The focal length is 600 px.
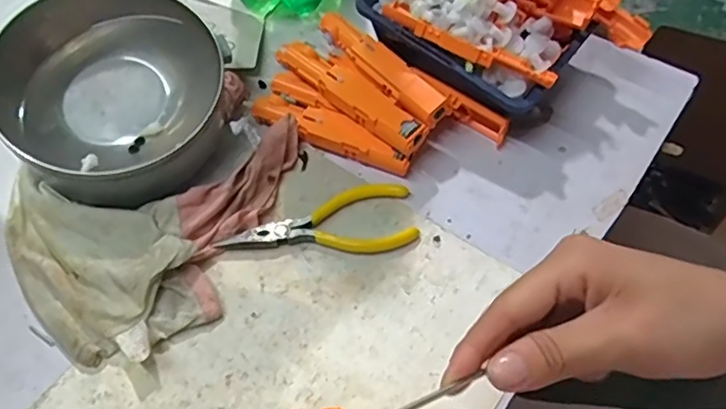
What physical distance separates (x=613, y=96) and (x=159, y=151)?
0.322 meters

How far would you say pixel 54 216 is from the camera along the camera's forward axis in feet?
1.221

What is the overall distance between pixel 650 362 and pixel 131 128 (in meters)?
0.329

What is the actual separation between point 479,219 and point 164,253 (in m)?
0.198

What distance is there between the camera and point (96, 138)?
0.388m

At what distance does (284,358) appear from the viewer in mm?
349

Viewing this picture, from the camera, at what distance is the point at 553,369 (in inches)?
9.43

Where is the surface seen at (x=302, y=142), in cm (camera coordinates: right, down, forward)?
(-4.3, -4.4, 42.7)

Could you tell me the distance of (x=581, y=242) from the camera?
25.6cm

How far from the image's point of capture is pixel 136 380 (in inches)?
13.51

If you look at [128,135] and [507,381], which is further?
[128,135]

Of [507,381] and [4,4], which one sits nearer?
[507,381]

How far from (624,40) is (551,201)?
0.120 m

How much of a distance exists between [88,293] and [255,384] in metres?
0.115

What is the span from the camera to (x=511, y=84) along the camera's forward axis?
1.299ft

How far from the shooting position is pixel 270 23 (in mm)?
491

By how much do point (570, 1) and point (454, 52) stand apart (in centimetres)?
8.6

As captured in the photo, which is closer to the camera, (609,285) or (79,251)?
(609,285)

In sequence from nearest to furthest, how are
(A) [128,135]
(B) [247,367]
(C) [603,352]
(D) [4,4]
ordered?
(C) [603,352] → (B) [247,367] → (A) [128,135] → (D) [4,4]

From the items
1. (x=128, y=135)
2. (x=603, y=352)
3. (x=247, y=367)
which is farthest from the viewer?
(x=128, y=135)

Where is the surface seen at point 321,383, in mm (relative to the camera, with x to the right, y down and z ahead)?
(-23, 101, 340)

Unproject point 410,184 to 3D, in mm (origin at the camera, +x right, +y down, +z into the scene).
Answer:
(32, -14, 410)

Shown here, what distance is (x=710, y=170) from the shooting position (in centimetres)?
108.0
